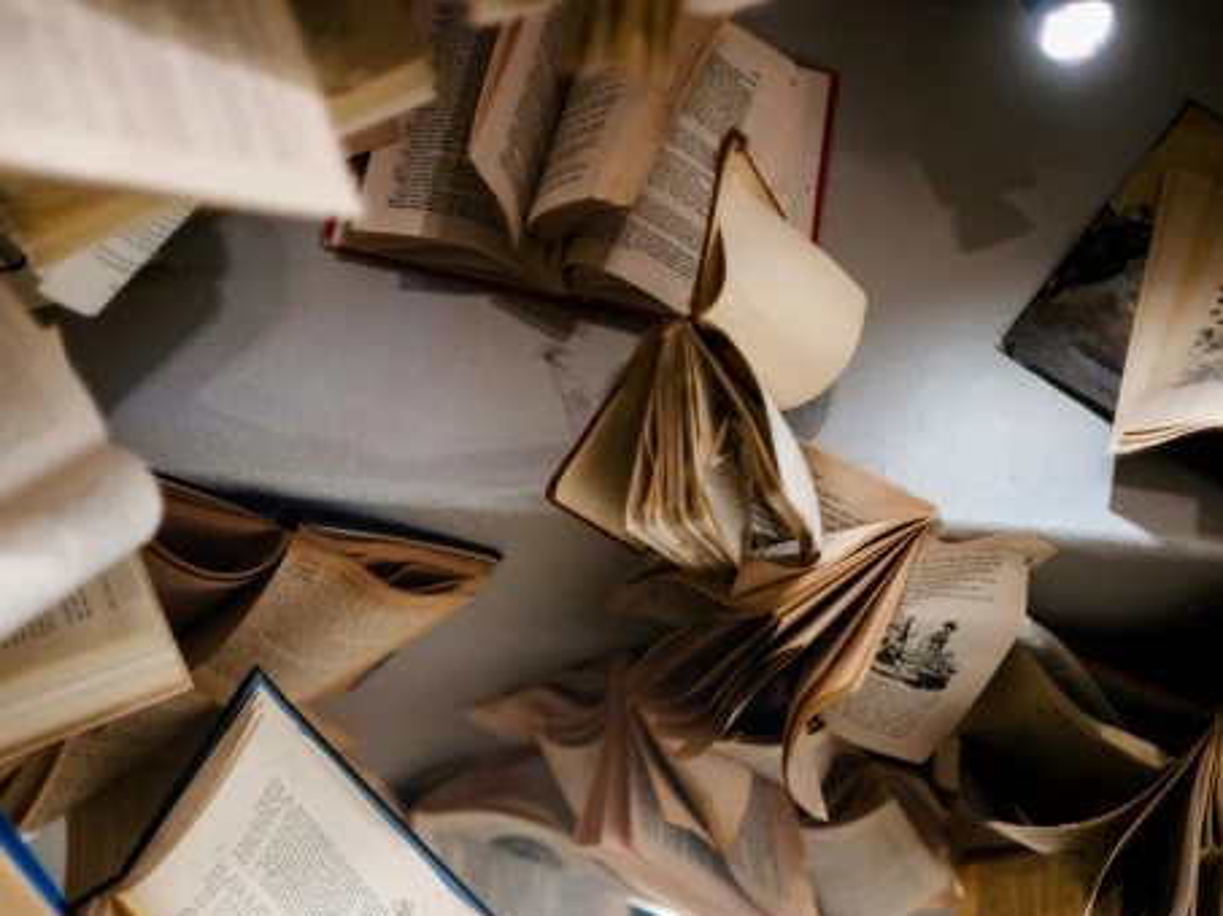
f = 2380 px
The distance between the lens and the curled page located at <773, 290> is 104.1 centimeters.
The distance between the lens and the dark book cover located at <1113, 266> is 115.8 centimeters.
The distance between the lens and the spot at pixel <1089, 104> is 119.9 centimeters.
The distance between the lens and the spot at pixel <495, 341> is 109.7 centimeters.
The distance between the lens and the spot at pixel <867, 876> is 124.7 centimeters.
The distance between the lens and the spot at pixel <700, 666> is 110.2 centimeters.
